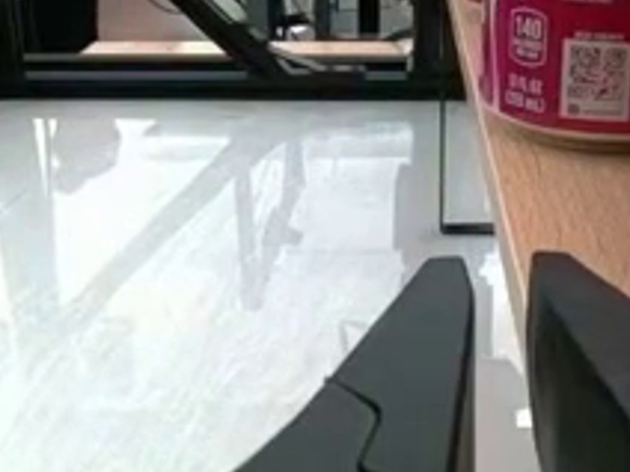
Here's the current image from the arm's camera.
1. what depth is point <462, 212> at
57.1 cm
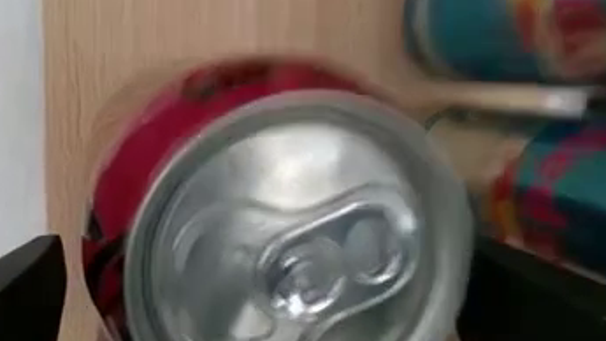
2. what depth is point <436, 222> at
9.5 cm
